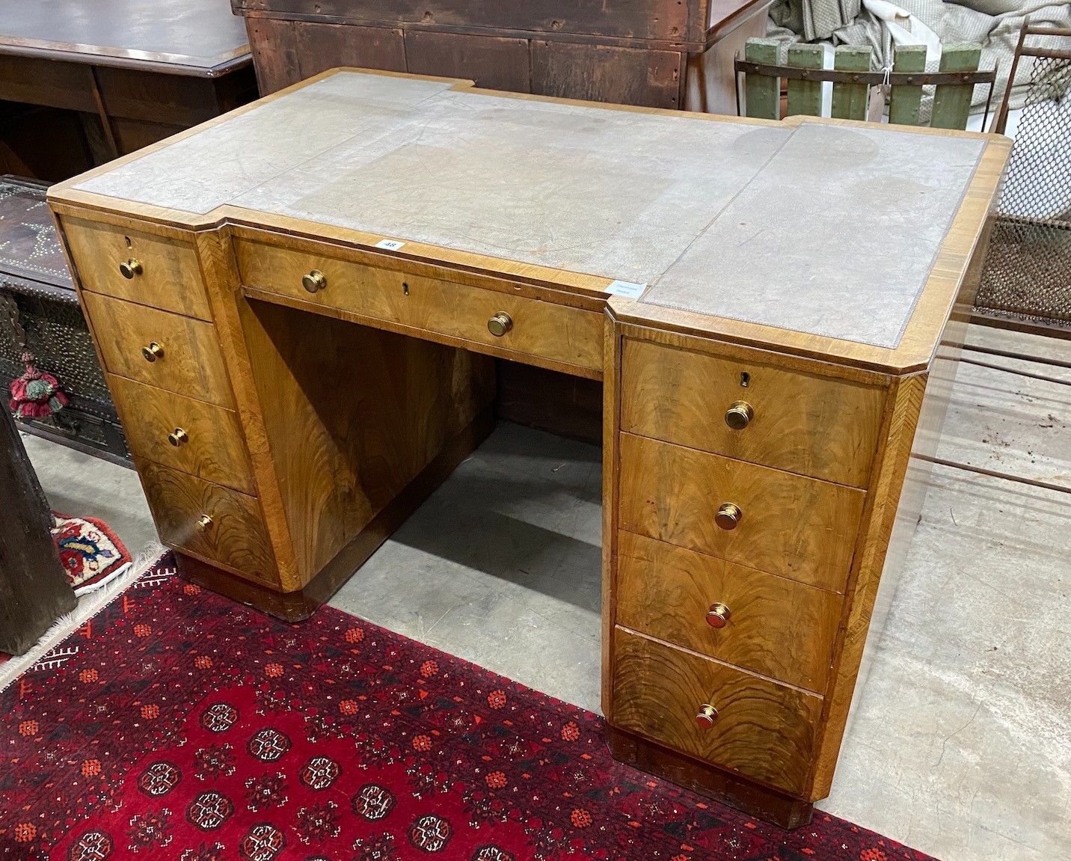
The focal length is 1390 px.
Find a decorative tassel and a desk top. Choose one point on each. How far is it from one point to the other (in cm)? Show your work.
Decorative tassel: at (35, 393), depth ≈ 278.7 cm
Desk top: at (604, 194), depth ≈ 204.2 cm
Offset in the image plane ≈ 113.8 cm
Depth offset = 278.7 − 204.2 = 74.5 cm
Straight-line distance = √(offset in the image plane² + depth offset²) = √(113.8² + 74.5²) = 136.0 cm
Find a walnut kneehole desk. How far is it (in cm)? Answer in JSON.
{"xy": [570, 263], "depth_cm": 187.4}
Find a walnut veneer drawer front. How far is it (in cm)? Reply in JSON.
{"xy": [431, 304], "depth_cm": 195.7}
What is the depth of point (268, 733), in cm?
225.8
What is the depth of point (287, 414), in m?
2.281
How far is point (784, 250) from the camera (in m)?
1.870
